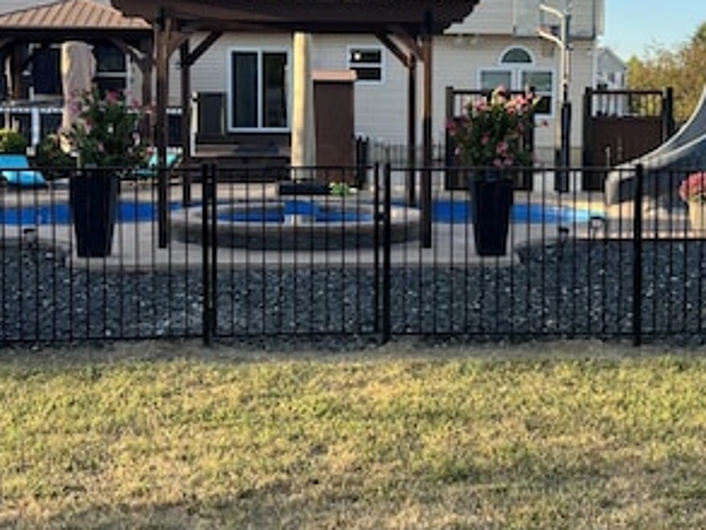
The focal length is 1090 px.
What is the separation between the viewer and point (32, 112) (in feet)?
65.5

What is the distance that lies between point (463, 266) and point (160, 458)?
212 inches

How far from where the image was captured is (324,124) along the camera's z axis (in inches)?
704

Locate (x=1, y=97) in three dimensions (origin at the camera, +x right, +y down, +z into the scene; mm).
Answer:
(-7210, -3460, 22502)

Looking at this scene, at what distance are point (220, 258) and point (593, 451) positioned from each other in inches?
243

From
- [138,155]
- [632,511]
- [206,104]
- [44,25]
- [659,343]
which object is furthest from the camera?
[206,104]

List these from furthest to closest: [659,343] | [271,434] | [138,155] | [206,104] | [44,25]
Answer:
[206,104]
[44,25]
[138,155]
[659,343]
[271,434]

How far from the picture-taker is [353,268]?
31.6 ft

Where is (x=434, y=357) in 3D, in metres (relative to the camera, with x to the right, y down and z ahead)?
(0.51, 0.56, 6.74)

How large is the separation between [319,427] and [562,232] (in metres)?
6.76

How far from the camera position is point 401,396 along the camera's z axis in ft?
19.2

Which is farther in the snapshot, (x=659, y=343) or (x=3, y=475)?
(x=659, y=343)

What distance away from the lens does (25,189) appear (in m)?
15.7

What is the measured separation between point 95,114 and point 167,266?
8.47 ft

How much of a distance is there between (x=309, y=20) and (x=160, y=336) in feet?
16.7

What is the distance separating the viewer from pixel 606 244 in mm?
10492

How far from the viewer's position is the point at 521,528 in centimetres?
408

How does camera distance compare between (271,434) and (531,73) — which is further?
(531,73)

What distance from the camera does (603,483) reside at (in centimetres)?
454

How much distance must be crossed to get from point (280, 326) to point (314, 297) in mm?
830

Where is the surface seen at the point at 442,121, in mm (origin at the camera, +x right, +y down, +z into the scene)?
(2086, -3354, 25113)

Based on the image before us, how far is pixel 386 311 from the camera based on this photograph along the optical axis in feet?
23.5

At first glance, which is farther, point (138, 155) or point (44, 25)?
point (44, 25)
